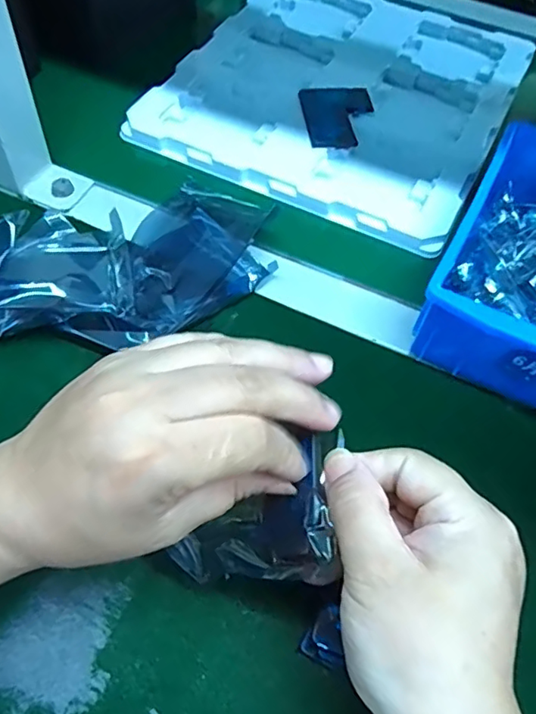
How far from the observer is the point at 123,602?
10.50 inches

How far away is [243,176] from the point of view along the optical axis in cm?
46.3

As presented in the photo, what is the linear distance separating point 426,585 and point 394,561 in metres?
0.012

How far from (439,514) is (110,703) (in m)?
0.175

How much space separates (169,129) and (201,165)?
0.054 m

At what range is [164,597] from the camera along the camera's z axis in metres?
0.270

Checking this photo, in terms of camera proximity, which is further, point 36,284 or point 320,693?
point 36,284

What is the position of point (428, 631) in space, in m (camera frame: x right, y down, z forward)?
(0.049, 0.085, 0.166)

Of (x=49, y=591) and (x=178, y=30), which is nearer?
(x=49, y=591)

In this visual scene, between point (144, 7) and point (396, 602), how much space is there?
1.911 feet

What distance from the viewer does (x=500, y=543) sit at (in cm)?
18.2

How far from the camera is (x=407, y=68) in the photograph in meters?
0.576

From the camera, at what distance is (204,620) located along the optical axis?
0.264m

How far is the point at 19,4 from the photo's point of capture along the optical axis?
0.489 meters

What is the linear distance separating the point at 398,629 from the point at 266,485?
0.070m

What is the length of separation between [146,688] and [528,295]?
1.026 ft

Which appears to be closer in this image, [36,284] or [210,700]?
[210,700]

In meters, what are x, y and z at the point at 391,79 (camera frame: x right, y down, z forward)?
(0.113, -0.254, 0.561)

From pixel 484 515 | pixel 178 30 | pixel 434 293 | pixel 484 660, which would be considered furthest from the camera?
pixel 178 30

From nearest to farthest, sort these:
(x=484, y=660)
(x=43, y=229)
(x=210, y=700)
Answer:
(x=484, y=660)
(x=210, y=700)
(x=43, y=229)

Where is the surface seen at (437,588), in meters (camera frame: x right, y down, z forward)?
(0.053, 0.074, 0.172)

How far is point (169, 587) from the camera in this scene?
273 millimetres

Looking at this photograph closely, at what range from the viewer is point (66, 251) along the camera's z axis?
0.368 metres
